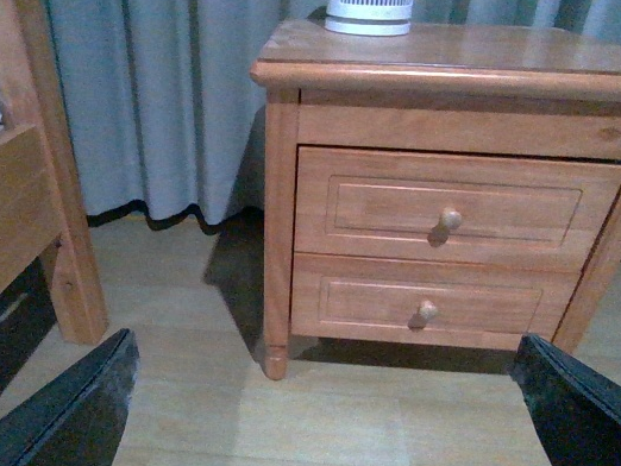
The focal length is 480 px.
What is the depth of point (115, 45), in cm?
90.7
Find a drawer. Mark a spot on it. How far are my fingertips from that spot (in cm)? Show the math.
Where the fingertips would meet: pixel (324, 350), depth: about 10.2 cm
Drawer: pixel (527, 213), depth: about 54.0 cm
Forward = object depth - fingertip depth = 54.0 - 10.2 = 43.8 cm
Right of the fingertips: about 27.1 cm
Down from the fingertips: about -6.4 cm
Straight-line distance = sqrt(forward^2 + right^2 + down^2) = sqrt(43.8^2 + 27.1^2 + (-6.4)^2) = 51.9 cm
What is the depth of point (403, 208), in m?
0.549
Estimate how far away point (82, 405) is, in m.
0.078
